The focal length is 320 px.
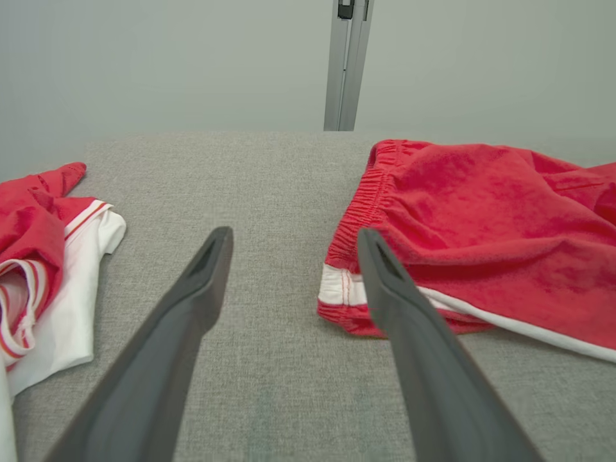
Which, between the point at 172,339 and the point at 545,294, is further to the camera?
the point at 545,294

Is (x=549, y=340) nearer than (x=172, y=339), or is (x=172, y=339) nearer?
(x=172, y=339)

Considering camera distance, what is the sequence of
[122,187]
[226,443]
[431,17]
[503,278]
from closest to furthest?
[226,443], [503,278], [122,187], [431,17]

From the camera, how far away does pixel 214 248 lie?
91 millimetres

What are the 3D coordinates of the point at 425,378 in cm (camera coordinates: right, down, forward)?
(2.3, 2.9, 6.4)

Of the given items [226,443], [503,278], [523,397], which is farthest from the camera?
[503,278]

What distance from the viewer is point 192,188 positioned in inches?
11.12

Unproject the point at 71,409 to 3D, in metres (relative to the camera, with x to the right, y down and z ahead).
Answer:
(-0.116, 0.088, 0.144)

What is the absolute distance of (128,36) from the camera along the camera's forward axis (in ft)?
1.870

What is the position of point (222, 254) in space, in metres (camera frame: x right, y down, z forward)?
(-0.025, 0.007, 0.091)

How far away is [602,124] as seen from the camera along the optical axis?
2.553 ft

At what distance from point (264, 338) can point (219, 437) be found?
0.171 feet

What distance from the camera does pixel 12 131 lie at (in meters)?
0.665

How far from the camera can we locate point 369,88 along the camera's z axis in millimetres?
681

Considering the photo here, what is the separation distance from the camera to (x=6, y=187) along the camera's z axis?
0.231m

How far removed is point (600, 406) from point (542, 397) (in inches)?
1.22

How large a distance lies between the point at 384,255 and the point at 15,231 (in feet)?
0.695

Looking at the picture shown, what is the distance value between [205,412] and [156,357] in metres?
0.109

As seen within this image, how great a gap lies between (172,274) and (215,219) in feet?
0.198

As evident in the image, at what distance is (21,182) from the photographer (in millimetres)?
247

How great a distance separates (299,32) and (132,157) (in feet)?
1.456

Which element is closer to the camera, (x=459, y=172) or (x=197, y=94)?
(x=459, y=172)

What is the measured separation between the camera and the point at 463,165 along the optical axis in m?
0.217
